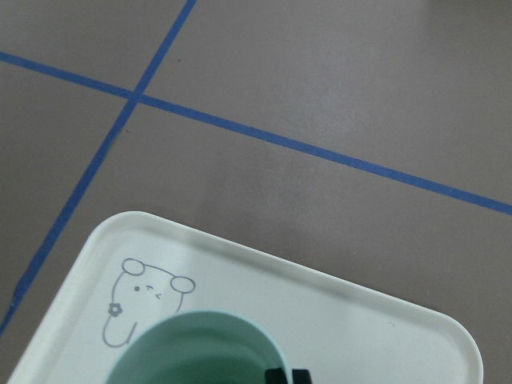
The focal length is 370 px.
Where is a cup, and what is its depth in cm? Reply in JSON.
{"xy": [200, 353], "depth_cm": 20.4}
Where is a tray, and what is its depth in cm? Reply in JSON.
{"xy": [360, 312], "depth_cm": 25.3}
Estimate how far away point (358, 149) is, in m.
0.315
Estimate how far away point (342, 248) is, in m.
0.276
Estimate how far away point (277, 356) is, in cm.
17.0
